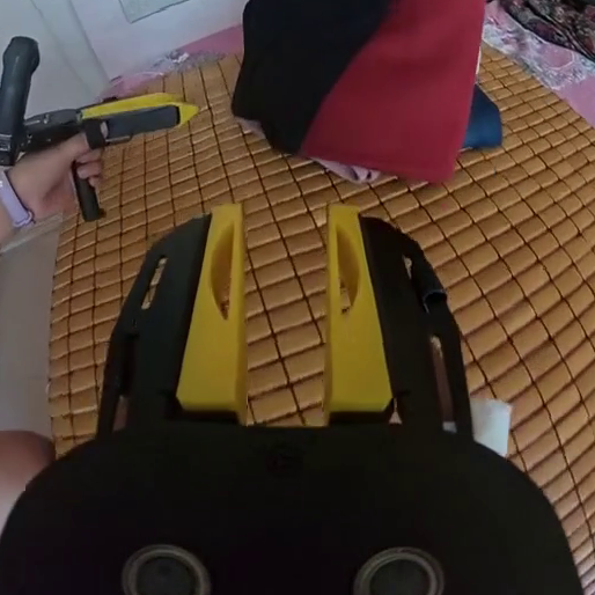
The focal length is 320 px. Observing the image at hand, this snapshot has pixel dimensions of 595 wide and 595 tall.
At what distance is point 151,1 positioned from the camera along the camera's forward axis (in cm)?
42.9

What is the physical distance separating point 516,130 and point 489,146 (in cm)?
6.9

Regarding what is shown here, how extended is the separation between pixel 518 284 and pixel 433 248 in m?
0.091

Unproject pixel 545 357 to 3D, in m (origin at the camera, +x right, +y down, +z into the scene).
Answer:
(0.218, 0.067, 0.245)

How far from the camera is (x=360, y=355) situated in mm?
74

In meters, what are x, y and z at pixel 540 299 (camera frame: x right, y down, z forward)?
(0.227, 0.016, 0.262)

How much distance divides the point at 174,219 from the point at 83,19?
1.832 feet

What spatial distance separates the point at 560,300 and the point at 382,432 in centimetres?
30.9

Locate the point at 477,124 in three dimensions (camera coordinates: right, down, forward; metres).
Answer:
(0.215, -0.187, 0.305)

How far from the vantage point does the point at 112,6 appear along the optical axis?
1.345ft

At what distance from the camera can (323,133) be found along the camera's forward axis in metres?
0.304

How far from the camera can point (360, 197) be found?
330 mm

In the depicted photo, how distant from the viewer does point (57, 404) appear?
0.295 meters

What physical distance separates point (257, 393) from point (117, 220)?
284mm

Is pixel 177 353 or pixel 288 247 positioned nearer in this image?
pixel 177 353

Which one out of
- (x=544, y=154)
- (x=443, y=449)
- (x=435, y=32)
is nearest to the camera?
(x=443, y=449)

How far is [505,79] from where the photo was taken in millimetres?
368

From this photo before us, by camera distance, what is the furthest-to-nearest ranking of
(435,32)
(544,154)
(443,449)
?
(544,154) > (435,32) > (443,449)

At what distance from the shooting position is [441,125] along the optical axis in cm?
27.4

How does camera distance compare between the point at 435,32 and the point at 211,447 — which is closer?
the point at 211,447

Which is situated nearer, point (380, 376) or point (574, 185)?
point (380, 376)

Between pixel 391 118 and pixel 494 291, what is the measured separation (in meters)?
0.194

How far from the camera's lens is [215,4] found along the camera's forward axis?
1.557 feet
